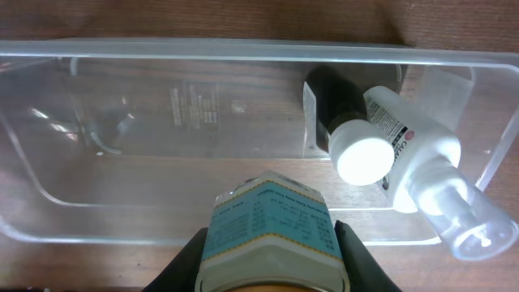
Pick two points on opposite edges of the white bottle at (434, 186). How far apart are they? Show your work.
Actual size ≈ 13.7 cm
Edges: (369, 90), (483, 258)
Size in pixels = √((483 − 369)² + (258 − 90)²) = 203 px
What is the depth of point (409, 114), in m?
0.18
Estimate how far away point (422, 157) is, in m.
0.15
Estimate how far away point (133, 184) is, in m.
0.29
